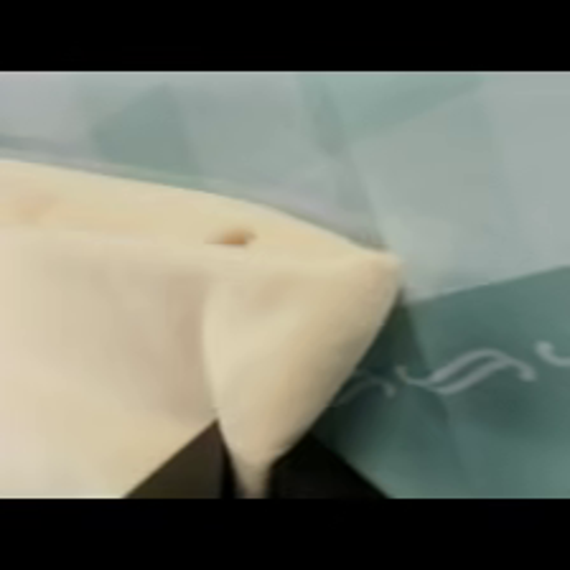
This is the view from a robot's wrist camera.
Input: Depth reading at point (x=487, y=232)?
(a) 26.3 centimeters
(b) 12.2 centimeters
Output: b
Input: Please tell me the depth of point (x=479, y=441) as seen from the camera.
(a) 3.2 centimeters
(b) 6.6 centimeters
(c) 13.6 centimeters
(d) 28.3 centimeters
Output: c
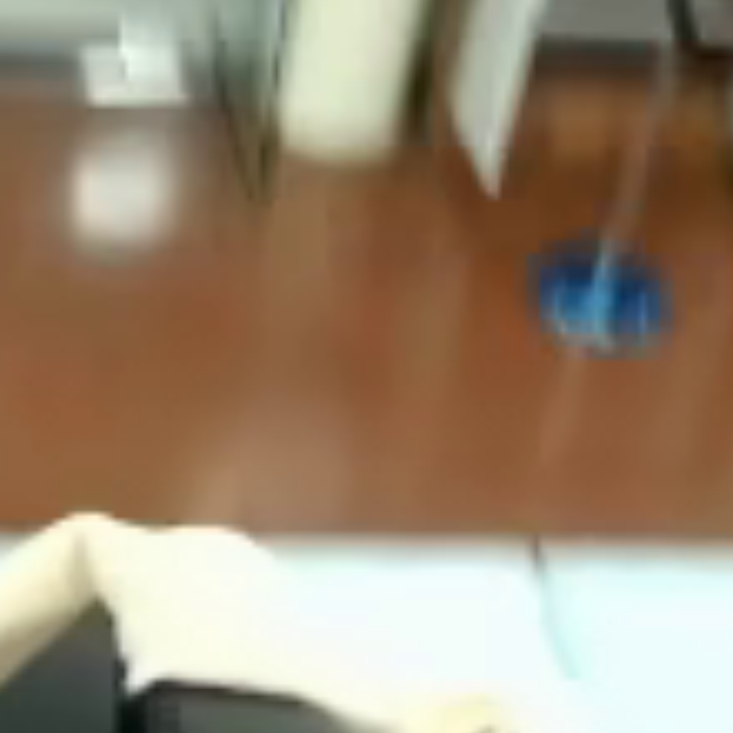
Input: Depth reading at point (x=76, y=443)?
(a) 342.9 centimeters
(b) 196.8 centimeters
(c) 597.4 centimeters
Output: b
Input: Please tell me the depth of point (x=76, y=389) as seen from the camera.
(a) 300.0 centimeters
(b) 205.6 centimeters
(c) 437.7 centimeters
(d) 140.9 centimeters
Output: b
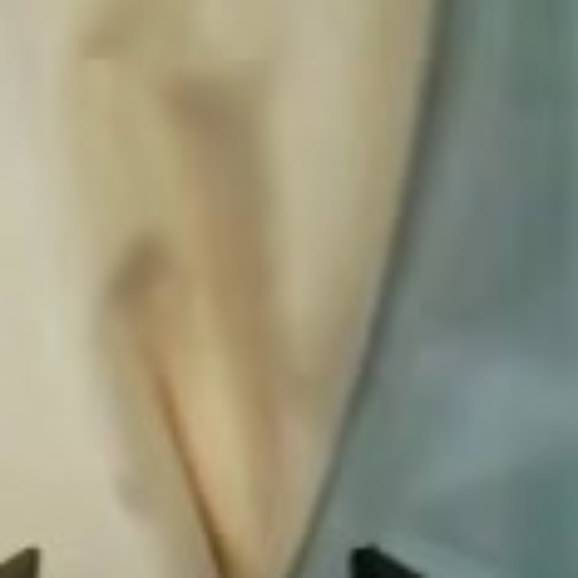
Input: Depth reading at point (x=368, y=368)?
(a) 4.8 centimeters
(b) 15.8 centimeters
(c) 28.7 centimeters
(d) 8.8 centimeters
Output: b
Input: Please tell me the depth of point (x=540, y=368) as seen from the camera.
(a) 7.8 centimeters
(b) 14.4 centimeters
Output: b
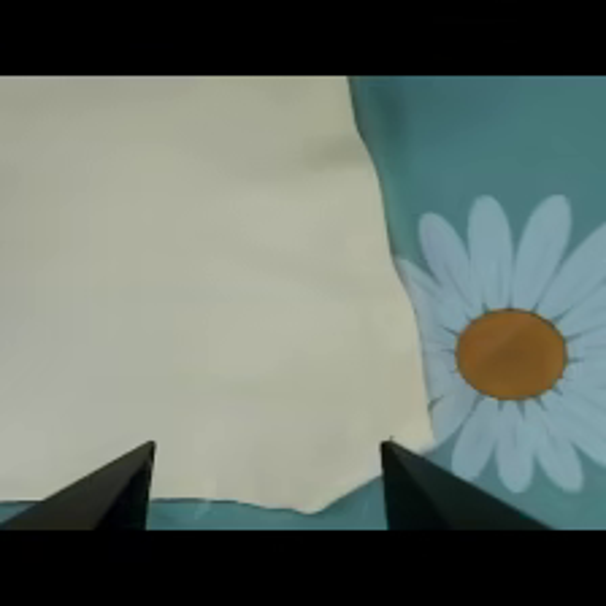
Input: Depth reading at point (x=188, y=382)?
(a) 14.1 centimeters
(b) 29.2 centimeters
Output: b
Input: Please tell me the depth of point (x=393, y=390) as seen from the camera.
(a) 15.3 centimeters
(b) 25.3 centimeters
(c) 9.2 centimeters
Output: b
